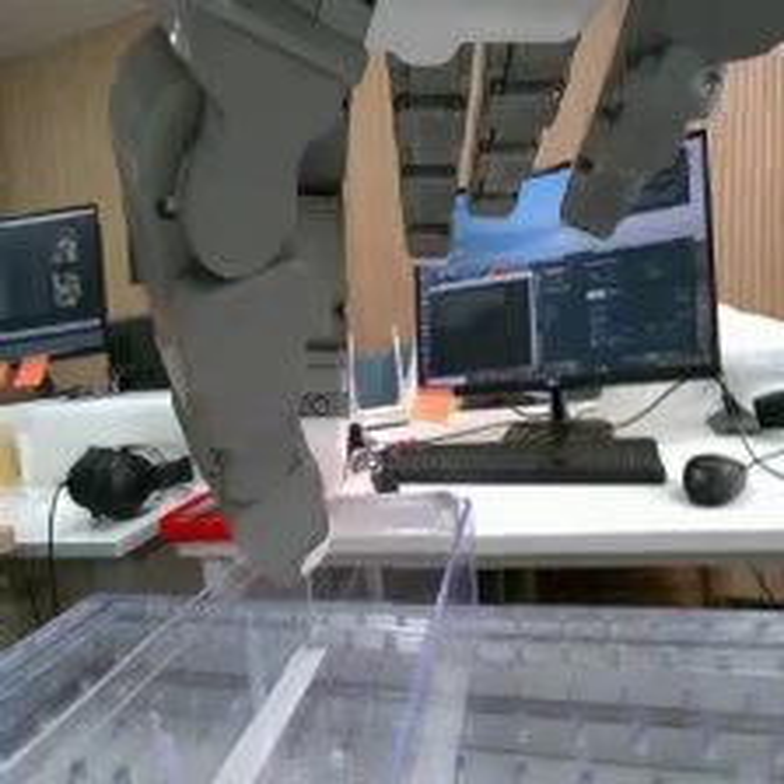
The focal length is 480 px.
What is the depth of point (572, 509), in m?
0.611
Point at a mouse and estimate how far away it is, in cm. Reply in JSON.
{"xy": [708, 481], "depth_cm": 56.7}
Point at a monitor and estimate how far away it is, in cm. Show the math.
Pixel: (526, 299)
Opposite edges: (416, 279), (713, 255)
Span in the image = √((713 - 416)² + (279 - 255)²) = 298 px
Real span ≈ 53.3 cm
Depth = focal length × real span / span in the image = 480 × 53.3 / 298 = 85.9 cm
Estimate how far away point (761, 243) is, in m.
2.088
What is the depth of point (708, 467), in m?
0.577
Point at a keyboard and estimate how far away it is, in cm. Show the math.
Pixel: (631, 460)
Opposite edges: (383, 462), (659, 462)
Span in the image = 659 - 383 = 276 px
Real span ≈ 44.1 cm
Depth = focal length × real span / span in the image = 480 × 44.1 / 276 = 76.7 cm
